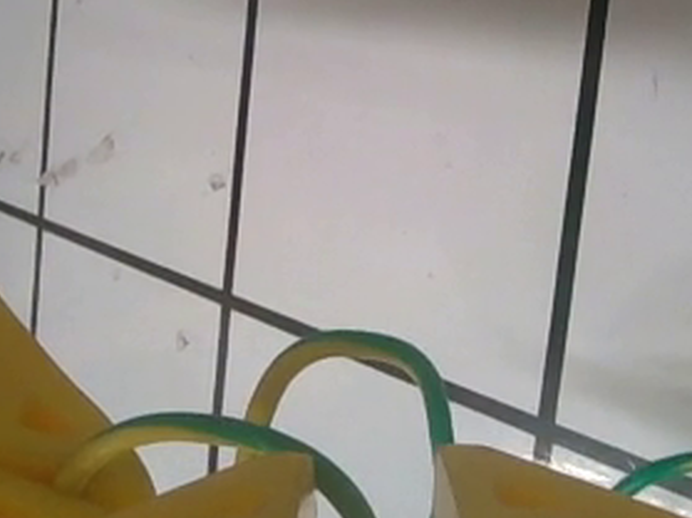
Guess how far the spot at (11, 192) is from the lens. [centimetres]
34.3

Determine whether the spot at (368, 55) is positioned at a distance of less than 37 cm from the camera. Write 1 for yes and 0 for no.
1

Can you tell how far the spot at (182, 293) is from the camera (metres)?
0.278

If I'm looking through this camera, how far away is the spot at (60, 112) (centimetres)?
31.6

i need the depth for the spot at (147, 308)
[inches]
11.4

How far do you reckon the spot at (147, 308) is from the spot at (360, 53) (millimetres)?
110

